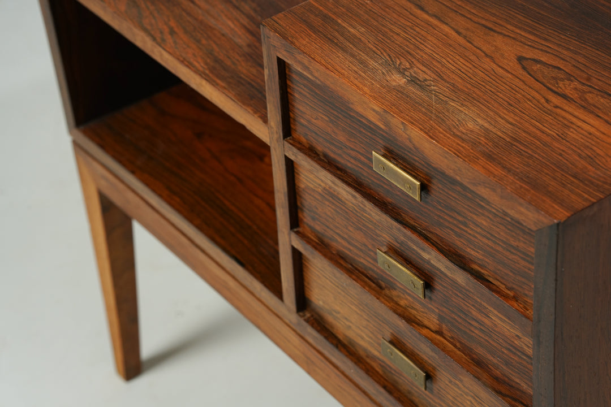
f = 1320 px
the tapered wooden leg near (115, 271) measured width	0.042 meters.
the vertical wood divider near (283, 173) measured width	0.017 meters.
the tapered wooden leg near (115, 271) to the drawer near (442, 177) dist	0.738 meters.
farther from camera (the tapered wooden leg near (115, 271) vs the vertical wood divider near (283, 173))	The tapered wooden leg.
the drawer near (442, 177) depth from viewpoint	0.964 meters.
